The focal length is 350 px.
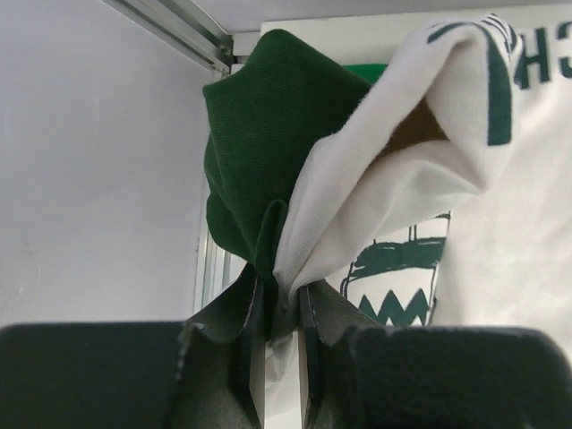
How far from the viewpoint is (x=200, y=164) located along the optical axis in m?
0.368

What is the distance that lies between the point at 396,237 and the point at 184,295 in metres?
0.269

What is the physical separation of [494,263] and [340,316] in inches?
6.08

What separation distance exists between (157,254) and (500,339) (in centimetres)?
32.4

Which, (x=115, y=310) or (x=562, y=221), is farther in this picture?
(x=115, y=310)

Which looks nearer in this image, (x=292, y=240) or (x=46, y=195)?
(x=292, y=240)

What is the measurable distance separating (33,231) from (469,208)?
25.4cm

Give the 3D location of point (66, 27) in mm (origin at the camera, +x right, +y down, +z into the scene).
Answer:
(-135, -115, 215)

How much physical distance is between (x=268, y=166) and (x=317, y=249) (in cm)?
3.2

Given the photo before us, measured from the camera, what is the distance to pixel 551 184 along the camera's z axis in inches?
7.32

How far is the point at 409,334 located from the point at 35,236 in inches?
9.73

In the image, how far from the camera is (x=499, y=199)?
18.6 centimetres

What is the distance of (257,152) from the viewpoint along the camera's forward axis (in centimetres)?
11.6

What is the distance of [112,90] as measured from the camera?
25.3cm

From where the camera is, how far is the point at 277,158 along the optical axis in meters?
0.118

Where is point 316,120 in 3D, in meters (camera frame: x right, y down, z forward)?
(0.010, -0.033, 0.123)

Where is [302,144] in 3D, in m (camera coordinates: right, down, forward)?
(0.005, -0.024, 0.121)

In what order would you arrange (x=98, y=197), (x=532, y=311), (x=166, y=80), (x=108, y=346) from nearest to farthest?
(x=108, y=346), (x=532, y=311), (x=98, y=197), (x=166, y=80)

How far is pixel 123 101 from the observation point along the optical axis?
26.4 centimetres

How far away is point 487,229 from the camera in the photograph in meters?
0.191

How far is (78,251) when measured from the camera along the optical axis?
9.62 inches

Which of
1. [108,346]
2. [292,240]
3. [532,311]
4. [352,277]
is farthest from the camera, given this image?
[532,311]

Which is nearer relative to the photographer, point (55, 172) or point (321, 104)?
point (321, 104)
